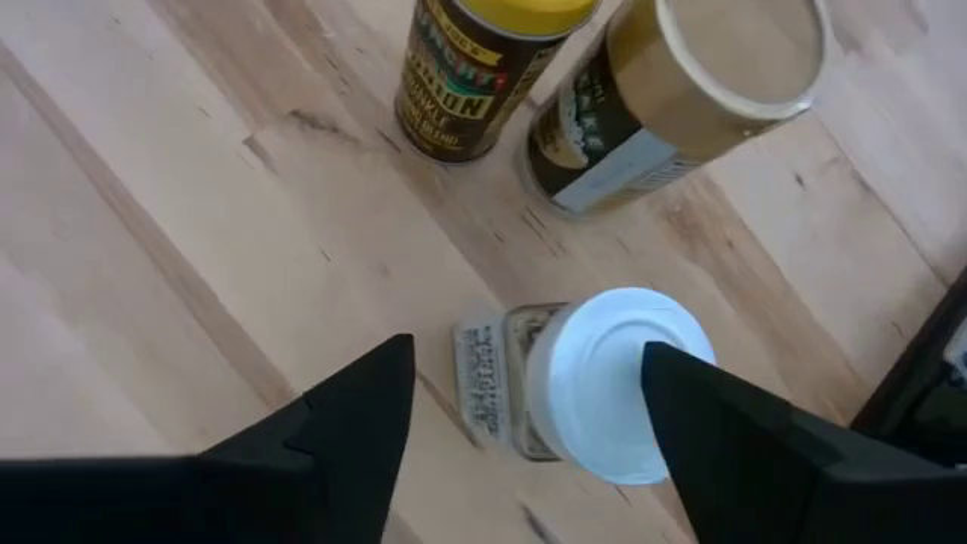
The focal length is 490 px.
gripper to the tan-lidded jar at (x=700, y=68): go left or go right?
Right.
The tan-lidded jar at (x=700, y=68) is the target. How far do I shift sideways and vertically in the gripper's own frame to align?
Right 1.8in and up 2.4in.
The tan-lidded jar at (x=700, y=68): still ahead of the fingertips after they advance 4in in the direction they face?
No.
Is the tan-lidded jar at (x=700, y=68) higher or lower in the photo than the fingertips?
Higher.
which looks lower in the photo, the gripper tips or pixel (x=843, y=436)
Pixel (x=843, y=436).
